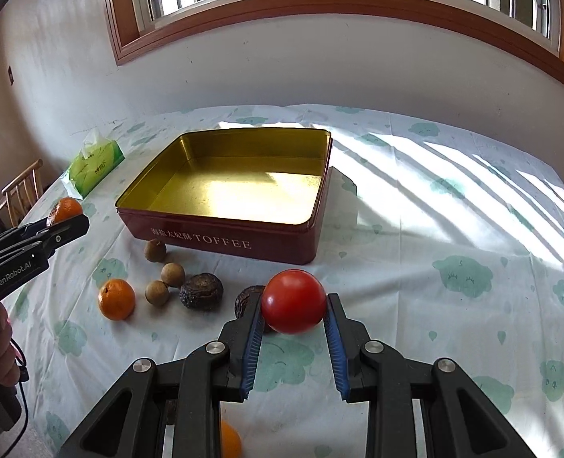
When the open toffee tin at (230, 242) and the tomato at (293, 301) are compared by camera distance, the farther is the open toffee tin.
Of the two, the surface at (387, 160) and the surface at (270, 284), the farther is the surface at (387, 160).
The vector from the open toffee tin at (230, 242) to the tomato at (293, 301) has a length of 13.4 cm.
The image puts the surface at (473, 290) at a depth of 17.6 cm.
The distance from the camera to the surface at (116, 236) comes out to 28.3 cm.
